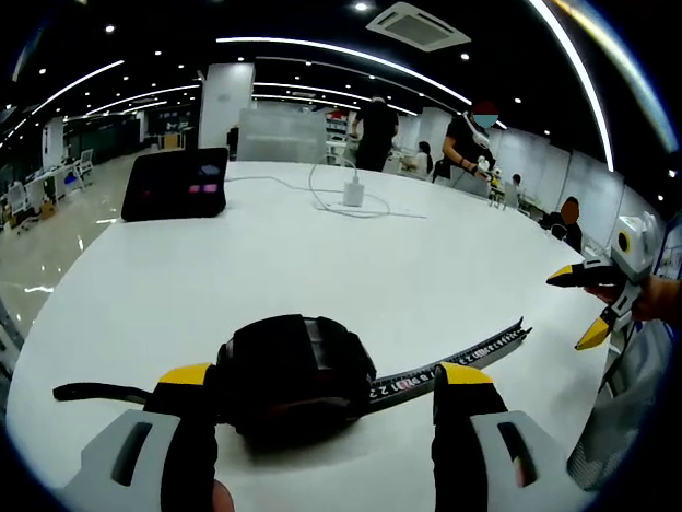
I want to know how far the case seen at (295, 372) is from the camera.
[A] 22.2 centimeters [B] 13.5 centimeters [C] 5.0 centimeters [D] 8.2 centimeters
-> [D] 8.2 centimeters
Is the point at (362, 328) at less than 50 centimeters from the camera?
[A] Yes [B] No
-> [A] Yes
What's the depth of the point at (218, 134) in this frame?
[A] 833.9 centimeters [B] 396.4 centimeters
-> [B] 396.4 centimeters
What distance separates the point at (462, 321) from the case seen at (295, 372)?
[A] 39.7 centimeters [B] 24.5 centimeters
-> [B] 24.5 centimeters
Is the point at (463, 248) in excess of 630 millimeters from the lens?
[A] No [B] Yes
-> [A] No
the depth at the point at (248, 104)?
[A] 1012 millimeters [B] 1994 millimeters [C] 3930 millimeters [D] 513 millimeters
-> [C] 3930 millimeters
